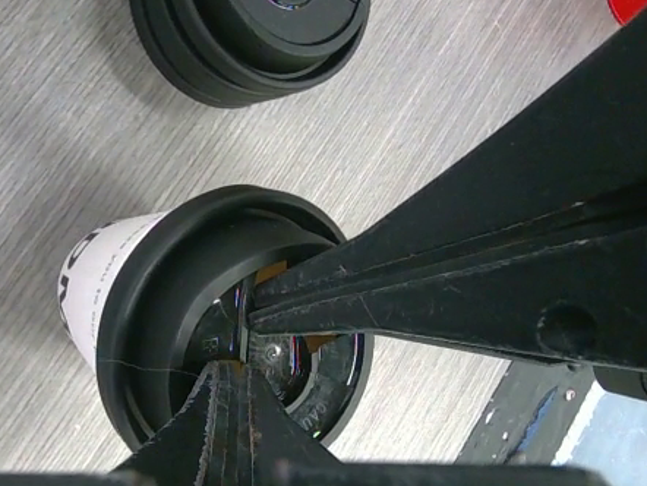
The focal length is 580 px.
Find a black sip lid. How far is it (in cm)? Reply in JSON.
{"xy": [240, 27], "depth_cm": 20.3}
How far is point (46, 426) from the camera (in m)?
0.251
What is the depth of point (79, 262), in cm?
21.1
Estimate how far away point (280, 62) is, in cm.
21.6
